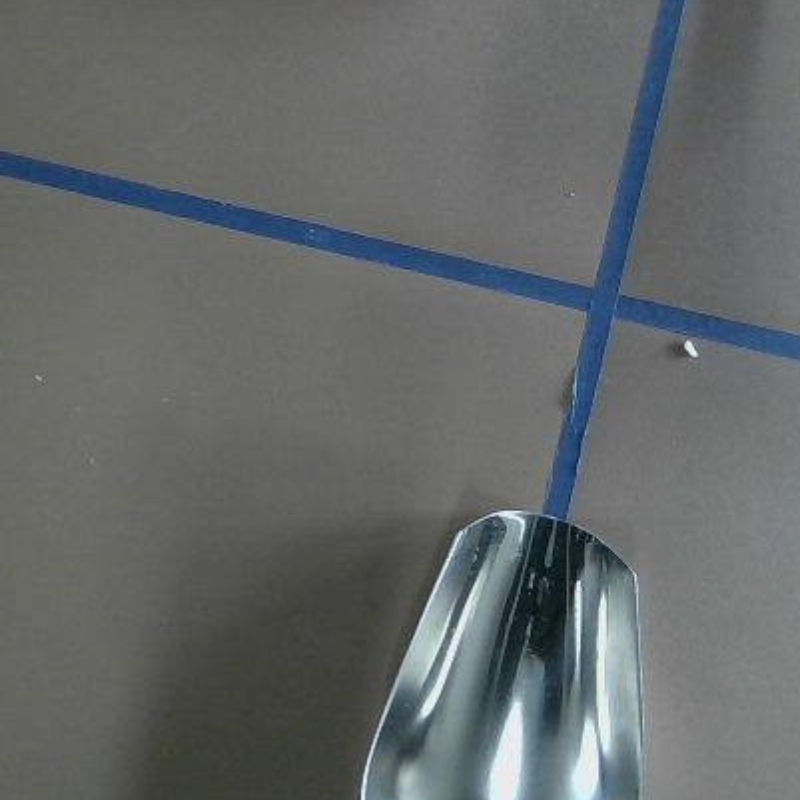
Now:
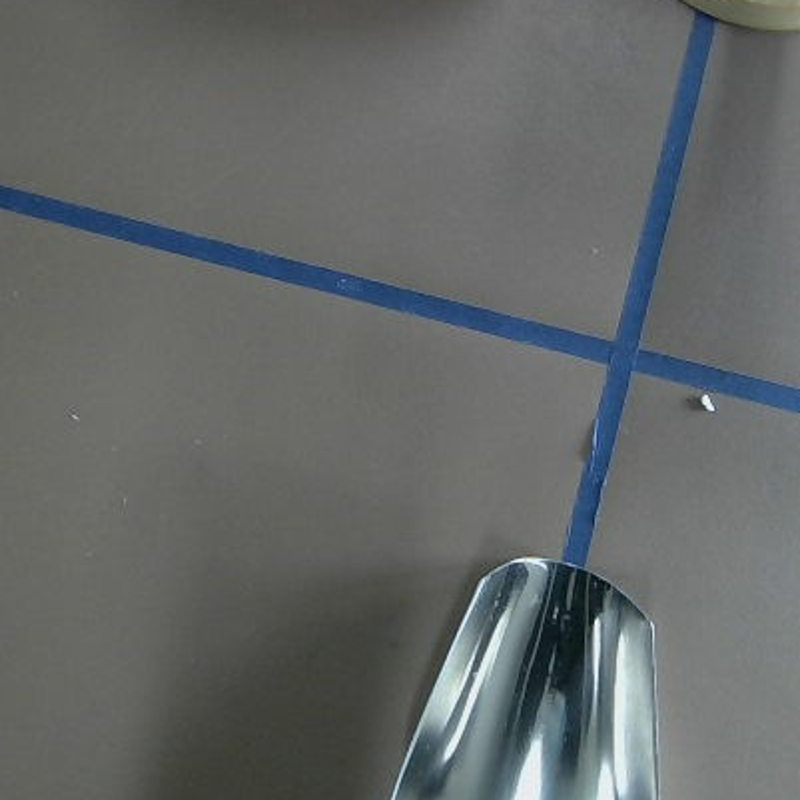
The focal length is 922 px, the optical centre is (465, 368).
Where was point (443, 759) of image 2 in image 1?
[422, 715]
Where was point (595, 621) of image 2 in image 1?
[576, 573]
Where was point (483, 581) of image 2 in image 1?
[460, 535]
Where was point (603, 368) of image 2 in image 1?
[583, 315]
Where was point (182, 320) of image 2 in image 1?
[147, 275]
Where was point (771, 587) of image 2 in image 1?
[758, 536]
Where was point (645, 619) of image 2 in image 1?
[628, 570]
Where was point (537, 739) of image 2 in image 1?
[519, 693]
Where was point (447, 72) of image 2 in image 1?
[416, 12]
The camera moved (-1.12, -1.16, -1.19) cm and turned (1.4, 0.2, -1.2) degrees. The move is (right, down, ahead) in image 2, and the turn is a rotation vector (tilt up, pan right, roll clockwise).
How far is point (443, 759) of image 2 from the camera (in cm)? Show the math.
Match in image 1: (422, 715)
Lens distortion: small
With the camera's turn undone = (422, 715) rotated by (-1.4, -0.2, 1.2) degrees = (411, 740)
Shift in x = 411 - 443 = -32 px
Pixels from centre = 411 - 465 = -54 px
Depth = (focal length * move right - pixels from centre * move ahead) / shift = (922 * (-1.12) - (-54) * (-1.19)) / (-32) = (-1032.64 - 64.26) / (-32) = -1096.9 / (-32) = 34.3 cm
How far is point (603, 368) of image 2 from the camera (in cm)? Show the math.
Match in image 1: (583, 315)
Lens distortion: small
With the camera's turn undone = (583, 315) rotated by (-1.4, -0.2, 1.2) degrees = (580, 340)
Shift in y = 340 - 368 = -28 px
Pixels from centre = 340 - 368 = -28 px
Depth = (focal length * move down - pixels from centre * move ahead) / shift = (922 * (-1.16) - (-28) * (-1.19)) / (-28) = (-1069.52 - 33.32) / (-28) = -1102.84 / (-28) = 39.4 cm
